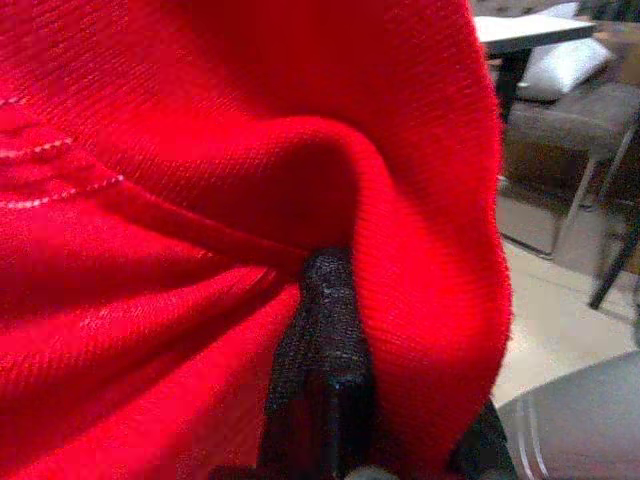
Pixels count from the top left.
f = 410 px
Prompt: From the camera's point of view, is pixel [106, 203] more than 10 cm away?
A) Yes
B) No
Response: B)

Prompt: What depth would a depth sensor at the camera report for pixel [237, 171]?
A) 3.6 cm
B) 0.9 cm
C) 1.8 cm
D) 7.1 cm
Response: D)

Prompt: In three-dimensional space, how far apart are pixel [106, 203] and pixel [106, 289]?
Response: 1.6 cm

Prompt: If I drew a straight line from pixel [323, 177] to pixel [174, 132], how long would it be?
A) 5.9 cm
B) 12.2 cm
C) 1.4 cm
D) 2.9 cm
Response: D)

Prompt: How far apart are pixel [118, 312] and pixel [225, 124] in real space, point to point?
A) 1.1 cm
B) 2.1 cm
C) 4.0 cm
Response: C)

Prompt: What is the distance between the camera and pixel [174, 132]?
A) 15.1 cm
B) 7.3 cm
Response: B)

